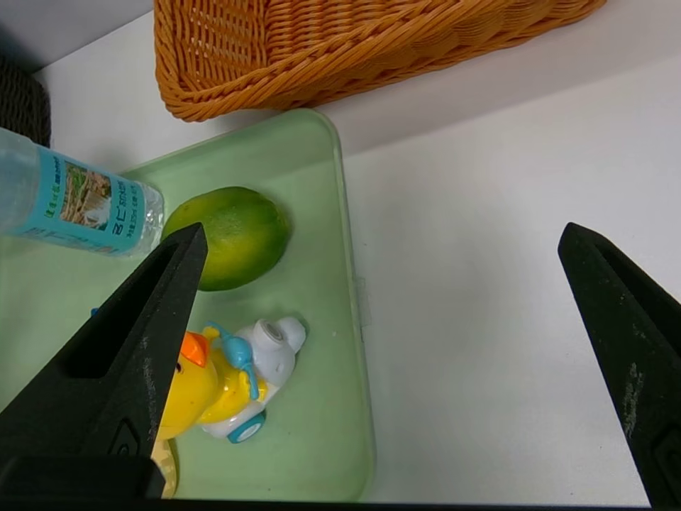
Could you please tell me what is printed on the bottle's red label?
The label is blue, not red.
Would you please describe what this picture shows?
A gripper's two dark jaws are over a white surface with a green tray holding a green fruit, a labelled bottle and a yellow duck toy, near a woven basket.
The tray near (323, 397) is how far from the orange basket near (323, 49) in mm? Use a full sentence.
The orange basket near (323, 49) and the tray near (323, 397) are 204 millimetres apart.
Say the depth of the orange basket near (323, 49). Answer in mm. Use a full sentence.
In camera coordinates, the orange basket near (323, 49) has a depth of 239 millimetres.
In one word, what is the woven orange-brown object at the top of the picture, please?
Basket
